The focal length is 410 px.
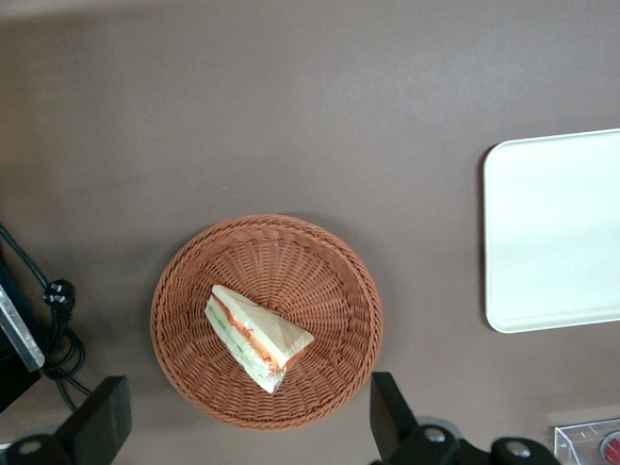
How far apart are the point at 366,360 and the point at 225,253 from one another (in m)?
0.23

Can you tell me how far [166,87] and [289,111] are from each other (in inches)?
6.03

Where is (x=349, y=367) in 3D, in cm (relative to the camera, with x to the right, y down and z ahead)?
(5.3, 18.1, 54.8)

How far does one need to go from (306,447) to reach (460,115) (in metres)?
0.52

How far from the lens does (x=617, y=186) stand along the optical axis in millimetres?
553

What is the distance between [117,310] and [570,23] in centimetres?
68.8

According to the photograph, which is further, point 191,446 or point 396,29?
point 191,446

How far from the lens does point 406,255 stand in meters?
0.56

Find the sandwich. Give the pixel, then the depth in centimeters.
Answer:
(256, 338), 47.2 centimeters

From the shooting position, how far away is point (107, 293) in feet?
1.82

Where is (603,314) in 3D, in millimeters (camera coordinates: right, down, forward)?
(417, 117, 587)

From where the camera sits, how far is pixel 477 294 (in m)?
0.58

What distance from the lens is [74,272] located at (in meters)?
0.55

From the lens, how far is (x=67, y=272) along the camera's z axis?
0.55m

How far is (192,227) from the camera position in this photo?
0.54 metres

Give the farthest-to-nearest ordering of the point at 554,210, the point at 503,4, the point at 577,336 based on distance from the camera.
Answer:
the point at 577,336
the point at 554,210
the point at 503,4

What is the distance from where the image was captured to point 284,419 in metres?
0.55

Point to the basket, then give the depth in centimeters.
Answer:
(326, 270), 54.6 centimeters

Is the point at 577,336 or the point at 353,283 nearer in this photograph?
the point at 353,283
